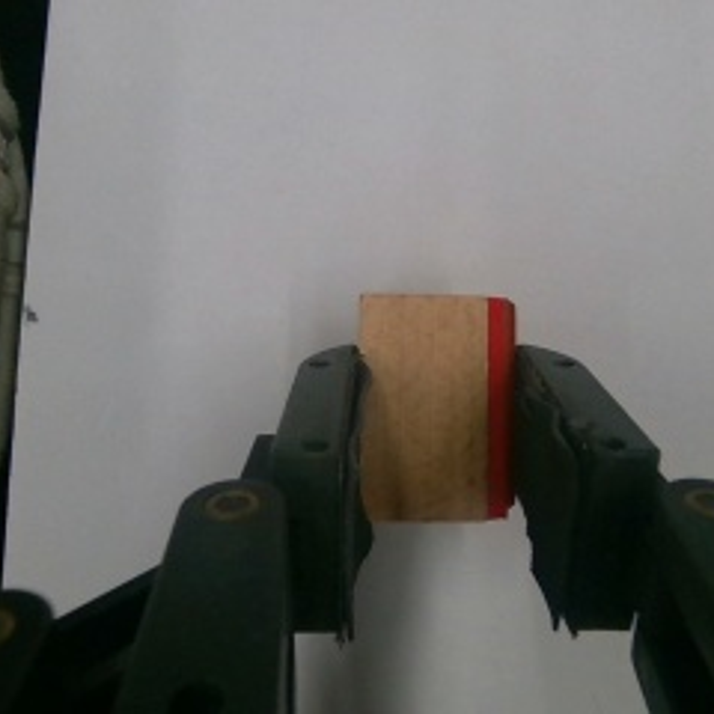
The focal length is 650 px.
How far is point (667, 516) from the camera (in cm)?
6.6
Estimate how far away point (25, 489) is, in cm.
12.4
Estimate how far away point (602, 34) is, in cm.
13.5
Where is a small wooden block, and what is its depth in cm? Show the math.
Position in the image: (432, 337)
Edge pixels: (437, 296), (437, 519)
Apparent size = 519 − 296 = 223 px
Actual size ≈ 3.2 cm
Depth = focal length × actual size ÷ apparent size = 650 × 3.2 ÷ 223 = 9.3 cm
